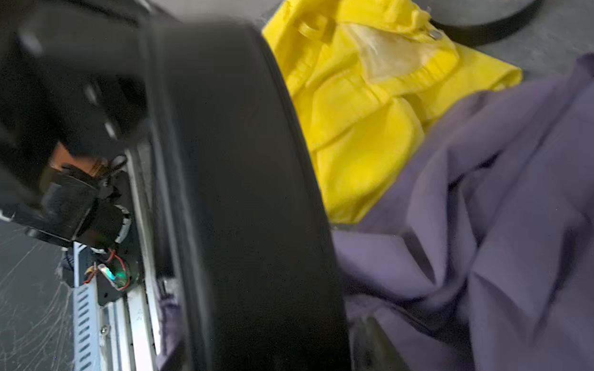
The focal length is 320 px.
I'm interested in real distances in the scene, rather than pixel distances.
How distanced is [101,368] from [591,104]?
0.607 m

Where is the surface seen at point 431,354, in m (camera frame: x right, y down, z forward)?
(0.111, 0.129, 0.285)

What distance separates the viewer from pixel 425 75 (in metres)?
0.389

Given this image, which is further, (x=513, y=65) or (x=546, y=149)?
(x=513, y=65)

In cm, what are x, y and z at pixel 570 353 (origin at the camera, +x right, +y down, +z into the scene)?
(21.0, 11.8, 26.6)

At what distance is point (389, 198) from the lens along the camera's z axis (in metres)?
0.349

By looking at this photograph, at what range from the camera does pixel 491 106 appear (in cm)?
33.7

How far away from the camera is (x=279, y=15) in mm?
387

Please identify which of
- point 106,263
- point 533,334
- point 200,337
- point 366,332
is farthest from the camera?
point 106,263

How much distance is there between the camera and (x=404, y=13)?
36.0 centimetres

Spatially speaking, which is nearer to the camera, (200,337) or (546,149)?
(200,337)

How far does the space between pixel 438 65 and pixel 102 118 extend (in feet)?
1.258

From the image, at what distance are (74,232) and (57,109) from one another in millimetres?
382

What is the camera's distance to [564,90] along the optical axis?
32.0 centimetres

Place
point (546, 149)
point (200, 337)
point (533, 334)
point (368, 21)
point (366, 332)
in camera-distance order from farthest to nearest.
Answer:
point (368, 21), point (546, 149), point (533, 334), point (366, 332), point (200, 337)

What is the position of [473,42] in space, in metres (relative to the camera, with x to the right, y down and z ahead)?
(0.229, -0.174, 0.403)

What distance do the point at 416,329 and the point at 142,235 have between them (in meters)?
0.382

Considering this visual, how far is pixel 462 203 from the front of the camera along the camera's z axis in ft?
1.064

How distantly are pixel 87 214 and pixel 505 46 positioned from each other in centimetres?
58.9

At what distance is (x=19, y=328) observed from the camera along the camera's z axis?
0.489 meters

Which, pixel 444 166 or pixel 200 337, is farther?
pixel 444 166

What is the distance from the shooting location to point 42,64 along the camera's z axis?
0.340 feet

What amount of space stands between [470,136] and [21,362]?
2.102 feet
